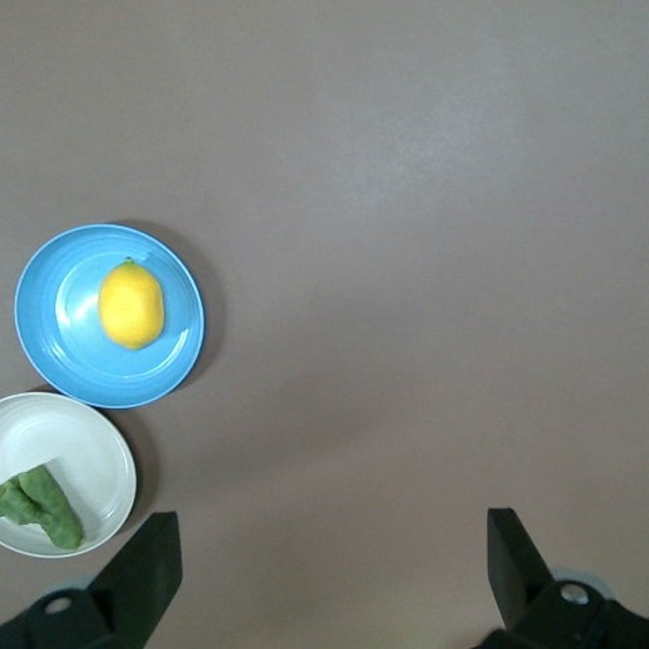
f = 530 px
Input: Two claims: the lemon is to the left of the lettuce, or the lemon is to the right of the lettuce, from the camera's view. Which direction appears in the true claim: right or left?
Output: Right
Input: A scanner reads this picture one horizontal line at a time, beginning with the bottom line. Which of the lettuce or the lemon does it reach first?
Output: The lettuce
Input: If someone viewed this photo upside down, would the lemon look higher than the lettuce to them?
Output: No
Input: If a cloth were dragged sideways across the view toward the right, which would be the final one it met, the lemon or the lettuce?
Output: The lemon
